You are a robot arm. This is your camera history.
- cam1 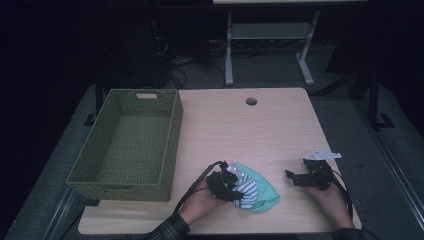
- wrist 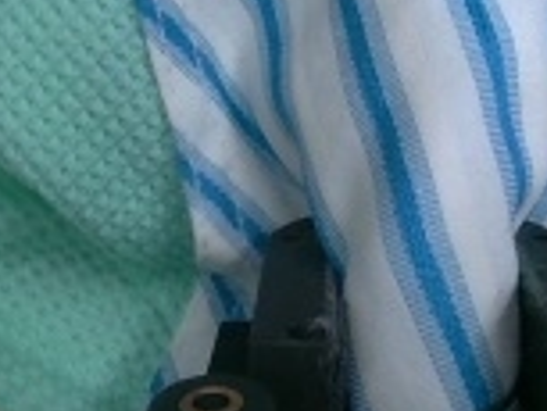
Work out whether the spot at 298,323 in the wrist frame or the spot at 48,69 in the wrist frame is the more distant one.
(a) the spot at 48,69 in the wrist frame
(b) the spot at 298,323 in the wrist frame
(a) the spot at 48,69 in the wrist frame

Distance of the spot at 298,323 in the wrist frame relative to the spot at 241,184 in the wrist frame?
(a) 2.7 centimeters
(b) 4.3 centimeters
(a) 2.7 centimeters

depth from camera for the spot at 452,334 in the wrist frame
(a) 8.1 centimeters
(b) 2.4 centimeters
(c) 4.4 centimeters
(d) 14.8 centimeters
(a) 8.1 centimeters

